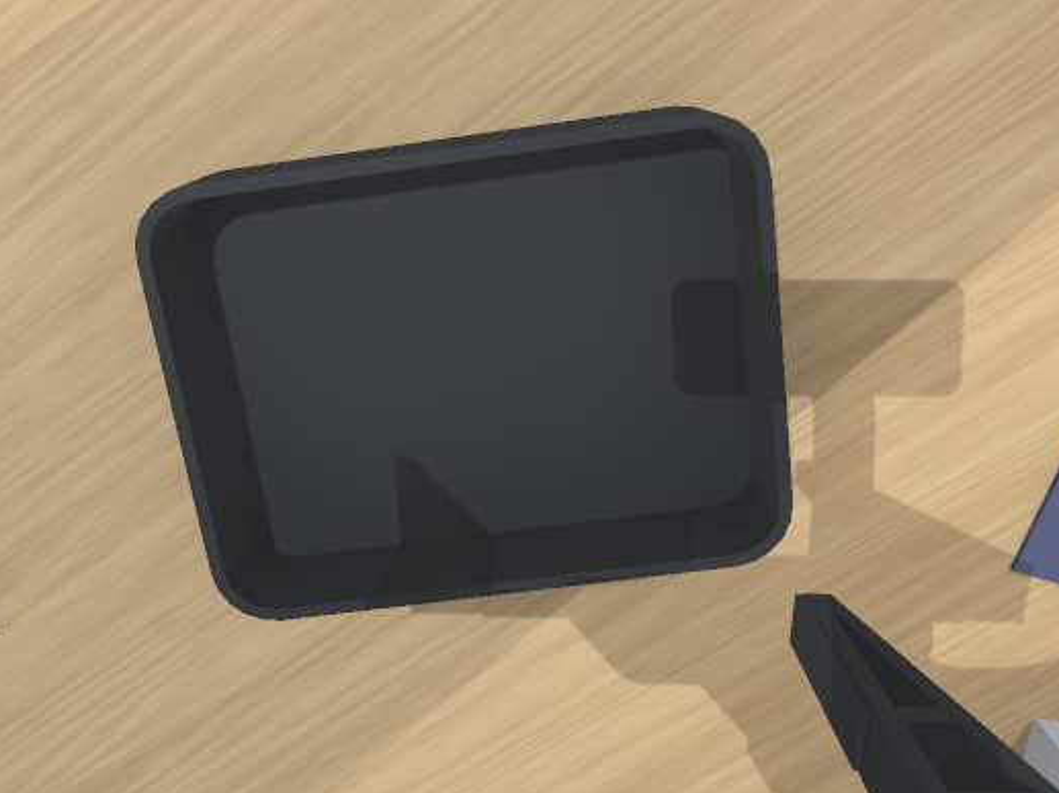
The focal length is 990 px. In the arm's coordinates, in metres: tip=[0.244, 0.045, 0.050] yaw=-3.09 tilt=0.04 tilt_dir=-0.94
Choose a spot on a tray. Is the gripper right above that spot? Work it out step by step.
Tray: pixel (478, 363)
Spot straight below the gripper: (451, 316)
Offset right in the picture ≈ 0.007 m
Offset up in the picture ≈ -0.012 m
Picture right, in the arm's axes = (cos(yaw), sin(yaw)) = (cos(-3.09), sin(-3.09)) = (-0.999, -0.052)
Picture up, in the arm's axes = (-sin(yaw), cos(yaw)) = (0.052, -0.999)
Move = offset right × picture right + offset up × picture up = 0.007 × (-0.999, -0.052) + (-0.012) × (0.052, -0.999) = (-0.008, 0.012) m
Goal = tip + move = (0.244, 0.045) + (-0.008, 0.012) = (0.236, 0.057) m
Distance to move = √((-0.008)² + 0.012²) = 0.014 m
Lined up (within 0.02 m)? 0.014 < 0.02, so yes
